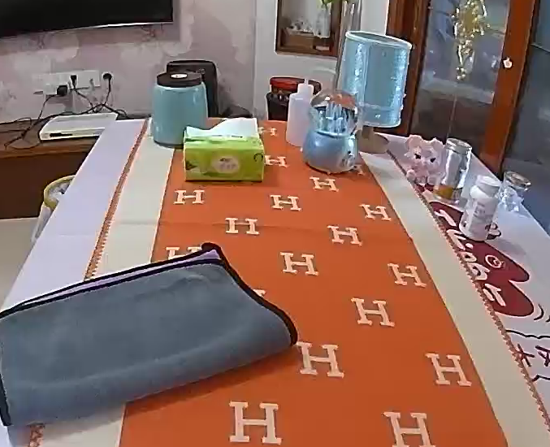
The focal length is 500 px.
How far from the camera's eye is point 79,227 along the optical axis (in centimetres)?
68.9

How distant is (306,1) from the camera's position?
222.1 cm

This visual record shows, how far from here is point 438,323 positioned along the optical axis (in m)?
0.587

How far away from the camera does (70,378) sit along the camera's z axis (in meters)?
0.416

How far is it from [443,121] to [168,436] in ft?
4.764

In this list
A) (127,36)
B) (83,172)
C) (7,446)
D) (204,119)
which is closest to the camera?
(7,446)

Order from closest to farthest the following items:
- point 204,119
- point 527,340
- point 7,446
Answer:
point 7,446
point 527,340
point 204,119

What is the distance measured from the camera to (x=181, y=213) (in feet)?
2.443

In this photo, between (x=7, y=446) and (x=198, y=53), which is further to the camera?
(x=198, y=53)

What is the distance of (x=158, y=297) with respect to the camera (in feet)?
1.791

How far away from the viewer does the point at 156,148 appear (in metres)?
0.975

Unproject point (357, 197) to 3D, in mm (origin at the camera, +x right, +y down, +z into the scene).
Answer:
(144, -50, 865)

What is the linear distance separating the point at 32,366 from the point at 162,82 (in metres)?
0.671

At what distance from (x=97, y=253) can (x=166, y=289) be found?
13.5cm

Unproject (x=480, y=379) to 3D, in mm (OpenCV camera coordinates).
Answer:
(237, 158, 510)

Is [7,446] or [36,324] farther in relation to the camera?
[36,324]

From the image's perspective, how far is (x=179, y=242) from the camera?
2.201ft

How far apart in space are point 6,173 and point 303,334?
199.8 centimetres

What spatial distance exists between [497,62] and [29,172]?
1.904 meters

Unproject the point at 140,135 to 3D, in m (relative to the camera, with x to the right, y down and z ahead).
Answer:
(-0.280, -0.198, 1.046)

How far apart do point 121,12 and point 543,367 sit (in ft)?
7.180

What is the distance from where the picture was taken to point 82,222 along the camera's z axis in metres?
0.700

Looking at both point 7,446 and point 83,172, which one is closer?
point 7,446
